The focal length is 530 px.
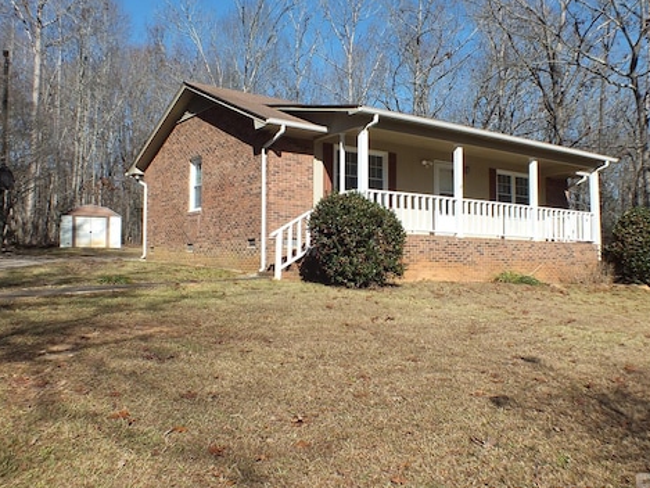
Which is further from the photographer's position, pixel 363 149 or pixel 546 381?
pixel 363 149

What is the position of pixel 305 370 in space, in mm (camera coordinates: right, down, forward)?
(-162, 1067, 4549)

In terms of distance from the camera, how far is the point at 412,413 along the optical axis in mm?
3694

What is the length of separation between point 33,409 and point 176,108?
42.2 ft

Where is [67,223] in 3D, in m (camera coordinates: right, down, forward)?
(-13.39, -1.07, 27.94)

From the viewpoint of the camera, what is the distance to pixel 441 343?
5702 millimetres

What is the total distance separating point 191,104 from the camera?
580 inches

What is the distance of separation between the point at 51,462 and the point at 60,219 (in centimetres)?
2994

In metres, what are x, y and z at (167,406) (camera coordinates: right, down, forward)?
(-1.07, 1.10, 3.70)

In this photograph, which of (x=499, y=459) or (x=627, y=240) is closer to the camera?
(x=499, y=459)

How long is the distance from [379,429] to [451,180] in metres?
12.6

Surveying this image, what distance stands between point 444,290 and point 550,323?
10.4 ft

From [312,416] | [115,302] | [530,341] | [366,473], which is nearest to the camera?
[366,473]

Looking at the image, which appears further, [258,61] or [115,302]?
[258,61]

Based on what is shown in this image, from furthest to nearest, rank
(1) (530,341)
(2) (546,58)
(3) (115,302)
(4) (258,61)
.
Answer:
(4) (258,61) > (2) (546,58) > (3) (115,302) > (1) (530,341)

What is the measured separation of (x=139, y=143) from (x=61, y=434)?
35521 millimetres

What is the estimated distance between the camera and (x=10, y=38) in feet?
83.3

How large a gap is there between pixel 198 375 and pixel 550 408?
269cm

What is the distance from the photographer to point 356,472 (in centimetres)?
291

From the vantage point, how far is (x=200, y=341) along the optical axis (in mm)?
5372

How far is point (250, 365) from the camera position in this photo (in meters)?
4.66

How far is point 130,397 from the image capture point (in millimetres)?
3853

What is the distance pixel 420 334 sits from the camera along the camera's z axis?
6052 millimetres
